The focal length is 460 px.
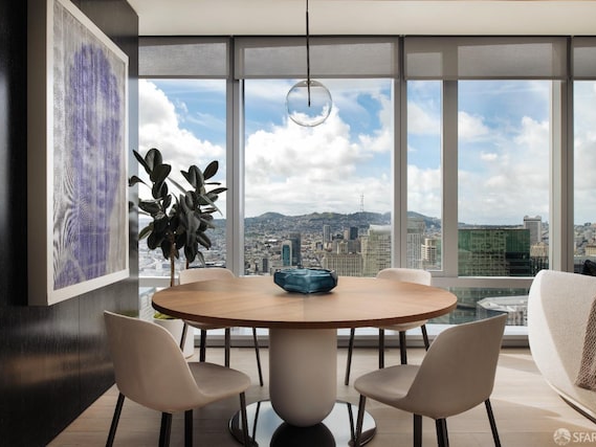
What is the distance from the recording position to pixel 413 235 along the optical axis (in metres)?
4.13

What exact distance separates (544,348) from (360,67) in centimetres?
261

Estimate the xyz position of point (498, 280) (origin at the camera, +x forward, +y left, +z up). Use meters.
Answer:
(4.12, -1.79, -0.51)

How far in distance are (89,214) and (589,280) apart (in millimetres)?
2688

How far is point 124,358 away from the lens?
5.25 feet

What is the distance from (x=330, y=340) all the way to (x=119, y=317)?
1.01 metres

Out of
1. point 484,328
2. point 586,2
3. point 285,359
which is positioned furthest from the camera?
point 586,2

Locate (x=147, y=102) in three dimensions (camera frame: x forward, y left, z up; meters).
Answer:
(4.06, 1.35, 1.09)

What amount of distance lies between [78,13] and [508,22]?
3198mm

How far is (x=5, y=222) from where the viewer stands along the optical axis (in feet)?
6.17

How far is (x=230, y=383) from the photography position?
1.79 metres

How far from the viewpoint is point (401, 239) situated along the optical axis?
4.10 meters

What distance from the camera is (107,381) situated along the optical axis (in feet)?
9.80

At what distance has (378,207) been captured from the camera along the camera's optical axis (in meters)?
4.18

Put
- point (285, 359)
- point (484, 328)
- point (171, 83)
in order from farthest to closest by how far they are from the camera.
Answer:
point (171, 83) > point (285, 359) > point (484, 328)

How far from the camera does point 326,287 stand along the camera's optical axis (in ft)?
7.33

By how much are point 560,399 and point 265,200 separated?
2.67 metres

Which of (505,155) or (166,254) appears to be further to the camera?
(505,155)

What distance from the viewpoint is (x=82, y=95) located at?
8.02ft

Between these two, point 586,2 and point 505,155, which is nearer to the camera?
point 586,2

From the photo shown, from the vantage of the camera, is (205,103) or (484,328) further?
(205,103)

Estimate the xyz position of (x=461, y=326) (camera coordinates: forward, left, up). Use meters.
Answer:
(1.53, -0.54, -0.34)

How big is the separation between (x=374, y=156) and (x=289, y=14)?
1420 mm
